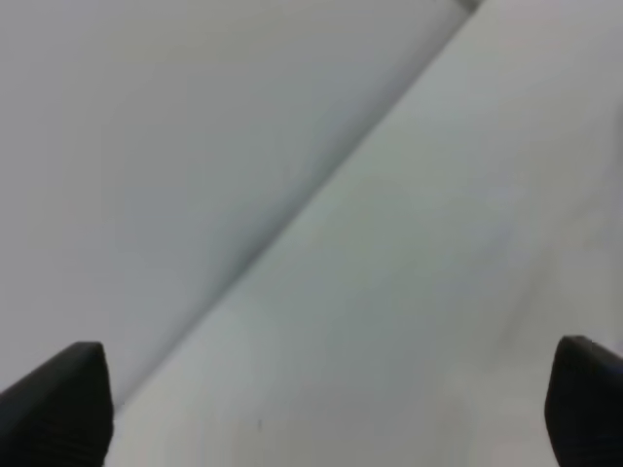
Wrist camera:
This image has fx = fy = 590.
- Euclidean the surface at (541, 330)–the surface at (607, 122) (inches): 4
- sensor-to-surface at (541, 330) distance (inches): 10
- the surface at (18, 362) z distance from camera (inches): 19
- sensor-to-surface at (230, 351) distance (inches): 17
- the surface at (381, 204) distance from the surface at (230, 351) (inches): 6
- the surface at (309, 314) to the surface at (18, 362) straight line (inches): 11
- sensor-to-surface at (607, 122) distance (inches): 11
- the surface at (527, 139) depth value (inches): 12
